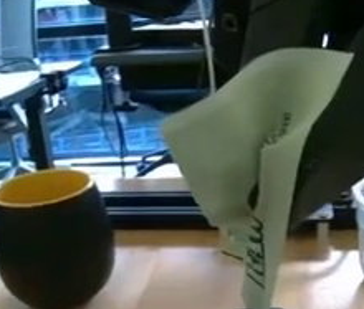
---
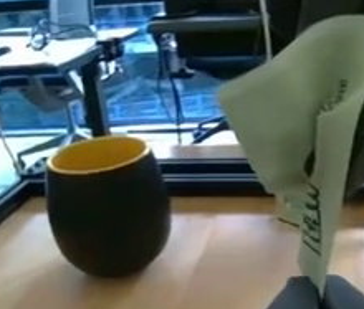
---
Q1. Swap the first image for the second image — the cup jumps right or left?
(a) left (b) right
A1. (b) right

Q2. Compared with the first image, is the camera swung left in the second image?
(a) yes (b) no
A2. (a) yes

